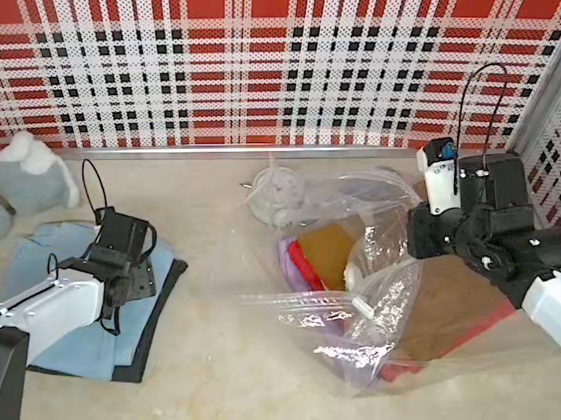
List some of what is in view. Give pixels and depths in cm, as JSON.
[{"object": "grey white plush toy", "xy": [28, 174], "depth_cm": 107.8}]
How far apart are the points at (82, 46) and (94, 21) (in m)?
0.065
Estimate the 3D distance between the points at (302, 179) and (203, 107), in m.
0.269
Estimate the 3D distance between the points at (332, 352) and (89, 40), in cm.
71.0
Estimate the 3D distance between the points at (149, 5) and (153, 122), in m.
0.289
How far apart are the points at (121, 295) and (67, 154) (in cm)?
65.3
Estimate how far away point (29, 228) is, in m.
1.082
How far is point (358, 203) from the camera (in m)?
0.879
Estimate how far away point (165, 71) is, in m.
1.140
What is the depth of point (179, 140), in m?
1.293
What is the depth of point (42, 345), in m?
0.573
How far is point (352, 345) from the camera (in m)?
0.789
